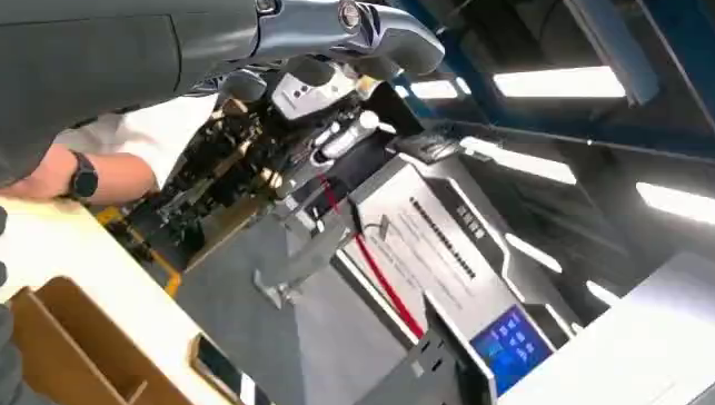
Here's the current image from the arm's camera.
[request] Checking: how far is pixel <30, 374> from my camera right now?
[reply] The depth is 11.4 inches.
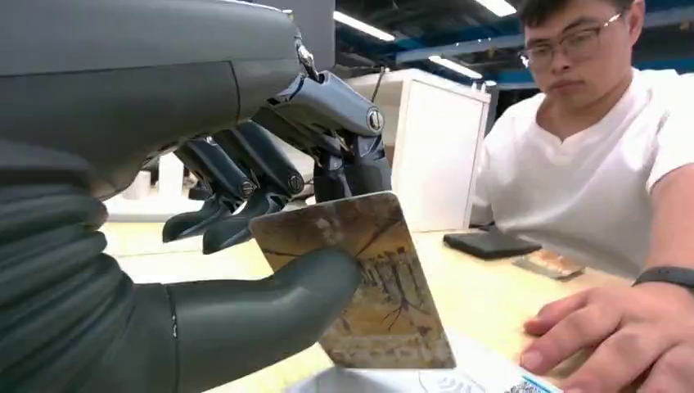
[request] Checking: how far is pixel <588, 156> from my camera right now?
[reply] The depth is 22.0 inches.
